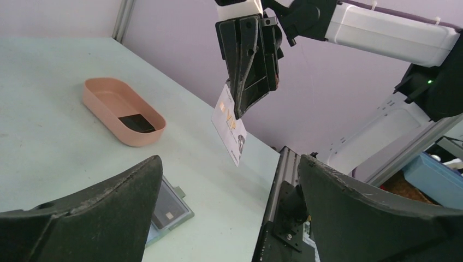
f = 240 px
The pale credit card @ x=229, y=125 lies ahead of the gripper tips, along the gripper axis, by 8.8 centimeters.
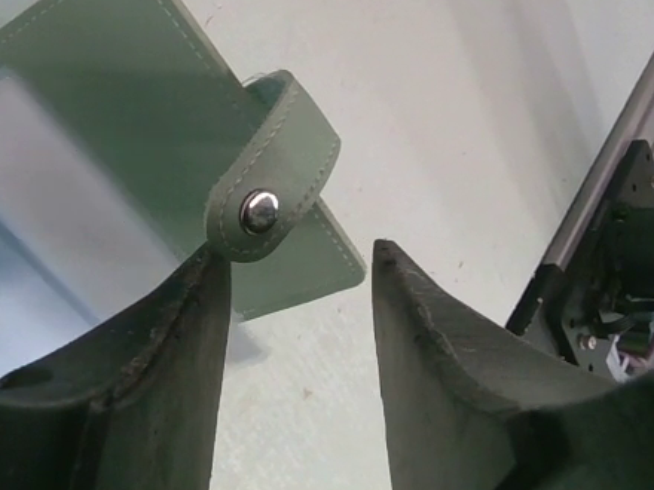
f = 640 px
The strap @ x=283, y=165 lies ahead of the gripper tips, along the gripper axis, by 0.6 centimeters.
